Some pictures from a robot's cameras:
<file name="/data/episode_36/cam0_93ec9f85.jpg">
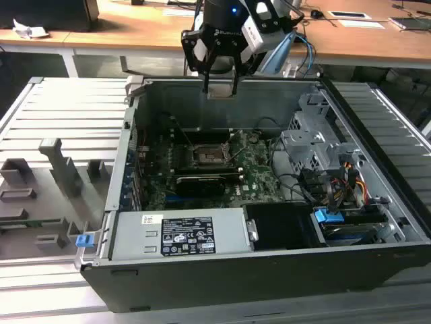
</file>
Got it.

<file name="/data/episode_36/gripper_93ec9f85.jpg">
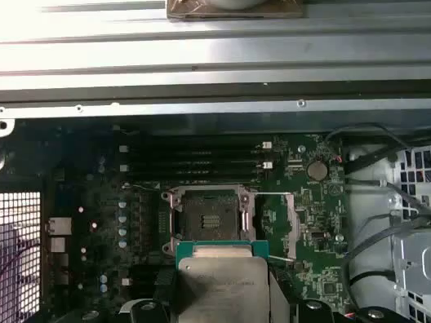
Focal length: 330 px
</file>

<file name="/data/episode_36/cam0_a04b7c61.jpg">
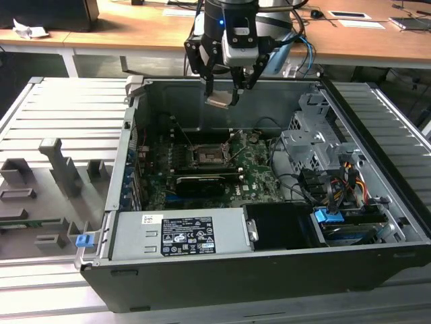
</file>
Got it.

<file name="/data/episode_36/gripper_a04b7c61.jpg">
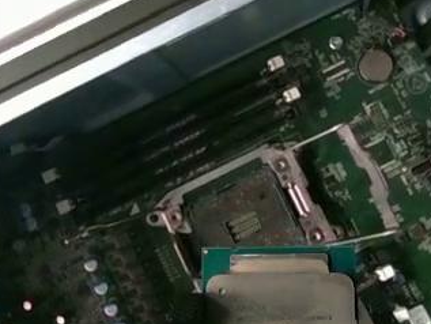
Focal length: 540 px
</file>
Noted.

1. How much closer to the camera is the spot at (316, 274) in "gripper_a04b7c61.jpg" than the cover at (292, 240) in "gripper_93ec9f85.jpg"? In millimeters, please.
184 millimeters.
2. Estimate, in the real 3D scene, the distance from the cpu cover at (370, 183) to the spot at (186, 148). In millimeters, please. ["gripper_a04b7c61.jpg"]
112 millimeters.
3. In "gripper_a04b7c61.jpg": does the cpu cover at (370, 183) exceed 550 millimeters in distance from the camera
No.
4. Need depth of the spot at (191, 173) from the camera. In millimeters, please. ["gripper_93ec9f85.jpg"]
344 millimeters.
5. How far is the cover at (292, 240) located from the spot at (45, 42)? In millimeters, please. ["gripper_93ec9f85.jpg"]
369 millimeters.
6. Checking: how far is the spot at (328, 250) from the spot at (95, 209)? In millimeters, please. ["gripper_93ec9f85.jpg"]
250 millimeters.
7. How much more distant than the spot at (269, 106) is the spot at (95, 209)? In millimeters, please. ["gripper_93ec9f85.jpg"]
140 millimeters.
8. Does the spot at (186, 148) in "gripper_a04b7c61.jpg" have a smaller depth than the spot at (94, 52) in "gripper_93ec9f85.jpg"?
Yes.
